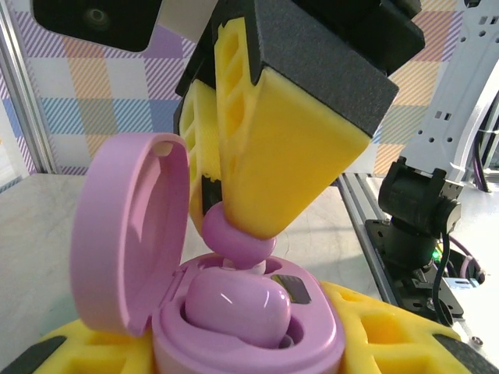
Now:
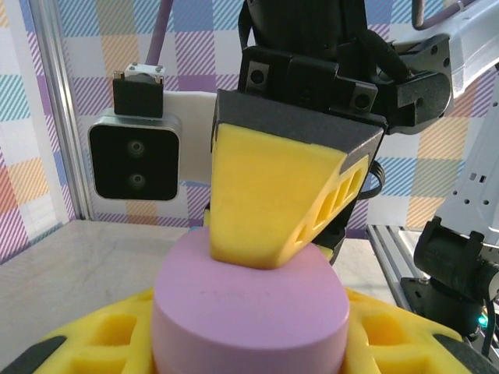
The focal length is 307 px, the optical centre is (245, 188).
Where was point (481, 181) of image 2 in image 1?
[446, 119]
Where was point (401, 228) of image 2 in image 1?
[369, 175]
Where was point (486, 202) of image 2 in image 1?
[450, 139]
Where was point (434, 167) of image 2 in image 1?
[403, 114]
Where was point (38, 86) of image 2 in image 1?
out of view
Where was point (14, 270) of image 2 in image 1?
out of view
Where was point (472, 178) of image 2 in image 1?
[438, 116]
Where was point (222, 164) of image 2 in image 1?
moved
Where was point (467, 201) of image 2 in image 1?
[432, 139]
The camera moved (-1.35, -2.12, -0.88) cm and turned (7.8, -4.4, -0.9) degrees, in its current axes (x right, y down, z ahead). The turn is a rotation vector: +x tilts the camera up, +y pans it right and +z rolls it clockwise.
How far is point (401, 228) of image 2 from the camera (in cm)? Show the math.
In image 1: (369, 175)
Lens distortion: small
Without the rotation = (369, 175) rotated by (-7.8, 4.4, 0.9) degrees = (398, 219)
Parallax in y = 219 - 228 = -9 px, too small to triangulate
Depth by eye ≈ 70.5 cm
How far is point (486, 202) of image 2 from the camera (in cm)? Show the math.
In image 1: (450, 139)
Lens distortion: small
Without the rotation = (450, 139) rotated by (-7.8, 4.4, 0.9) degrees = (484, 183)
Parallax in y = 183 - 202 = -19 px
Pixels from centre = 183 - 188 = -5 px
Depth = (focal length · move down - pixels from centre · move ahead) / parallax = (307 · (-2.12) - (-5) · (-0.88)) / (-19) = (-650.84 - 4.4) / (-19) = -655.24 / (-19) = 34.5 cm
